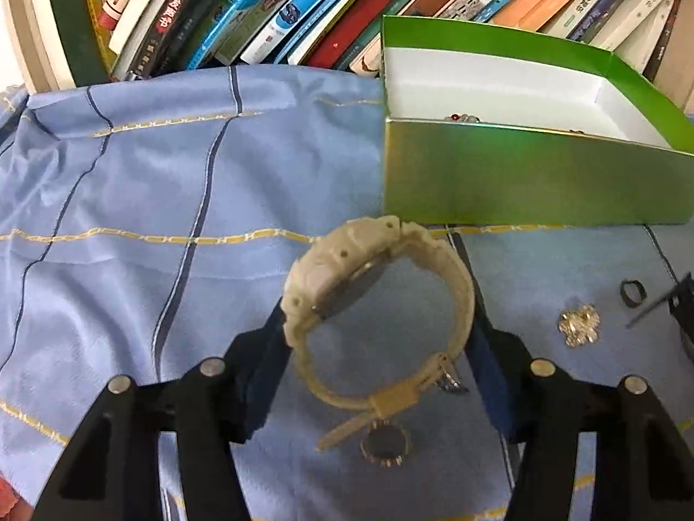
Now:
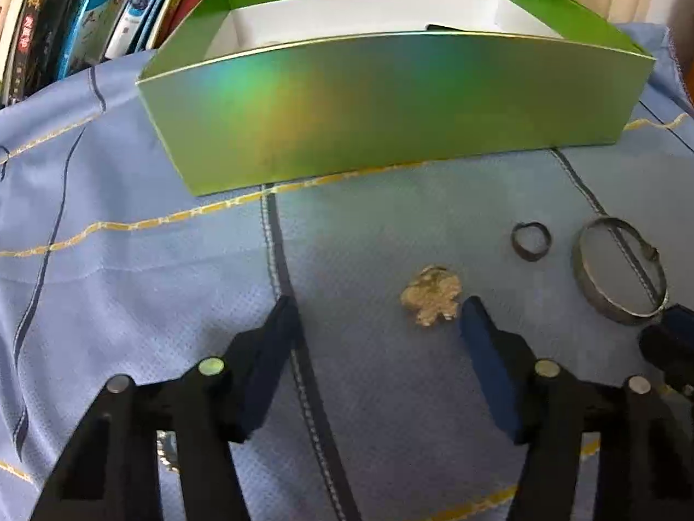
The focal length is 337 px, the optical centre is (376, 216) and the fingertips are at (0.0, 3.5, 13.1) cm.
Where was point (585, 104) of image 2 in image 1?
[673, 194]
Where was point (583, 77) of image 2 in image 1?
[676, 176]
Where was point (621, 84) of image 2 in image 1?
out of view
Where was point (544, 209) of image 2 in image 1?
[640, 272]
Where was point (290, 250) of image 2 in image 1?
[481, 282]
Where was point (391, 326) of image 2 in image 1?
[553, 344]
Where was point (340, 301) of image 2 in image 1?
[517, 324]
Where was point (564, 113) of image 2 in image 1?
[658, 200]
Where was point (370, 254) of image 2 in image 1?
[534, 291]
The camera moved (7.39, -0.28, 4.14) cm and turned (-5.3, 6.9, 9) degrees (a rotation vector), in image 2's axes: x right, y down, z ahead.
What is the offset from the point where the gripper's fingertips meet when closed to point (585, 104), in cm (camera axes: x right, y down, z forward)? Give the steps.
In image 1: (673, 194)
Lens distortion: too large to triangulate
Depth by eye ≈ 15.5 cm
Right of the camera ≈ 11.7 cm
Down from the camera ≈ -6.3 cm
From the fingertips = (right, down, depth) - fingertips = (11.7, -6.3, 15.5) - (0.0, 3.5, 13.1) = (11.7, -9.8, 2.4) cm
Is that point where the fingertips would close? no
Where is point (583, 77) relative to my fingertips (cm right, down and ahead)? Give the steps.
In image 1: (676, 176)
Lens distortion: too large to triangulate
Depth by eye ≈ 14.0 cm
Right of the camera ≈ 10.7 cm
Down from the camera ≈ -7.2 cm
From the fingertips = (right, down, depth) - fingertips = (10.7, -7.2, 14.0) - (0.0, 3.5, 13.1) = (10.7, -10.7, 0.9) cm
Is that point where the fingertips would close? no
